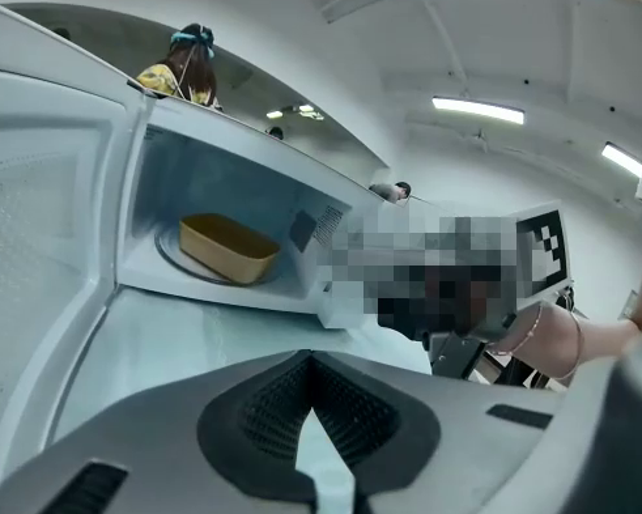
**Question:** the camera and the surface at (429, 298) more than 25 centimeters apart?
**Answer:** nope

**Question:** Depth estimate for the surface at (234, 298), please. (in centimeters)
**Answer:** 28.6

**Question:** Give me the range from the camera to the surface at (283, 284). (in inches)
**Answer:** 13.7

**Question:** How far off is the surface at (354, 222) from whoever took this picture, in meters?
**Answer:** 0.306

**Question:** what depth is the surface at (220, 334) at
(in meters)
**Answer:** 0.251

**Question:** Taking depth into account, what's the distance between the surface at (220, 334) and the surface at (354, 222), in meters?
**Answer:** 0.261

